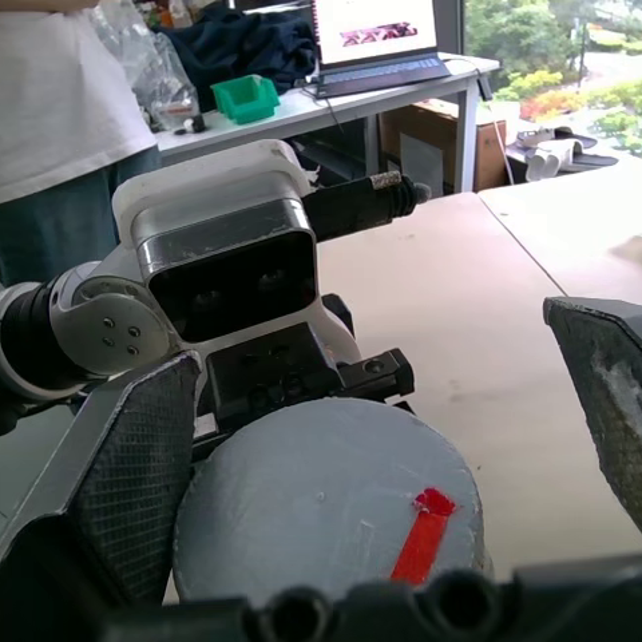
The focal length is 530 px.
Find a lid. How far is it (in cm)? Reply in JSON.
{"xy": [327, 514], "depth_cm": 8.1}
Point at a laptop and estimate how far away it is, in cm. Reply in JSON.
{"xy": [373, 32], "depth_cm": 141.0}
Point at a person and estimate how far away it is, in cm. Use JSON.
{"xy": [27, 94], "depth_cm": 83.9}
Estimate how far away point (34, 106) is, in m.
0.845
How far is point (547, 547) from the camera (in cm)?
26.9
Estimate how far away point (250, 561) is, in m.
0.078
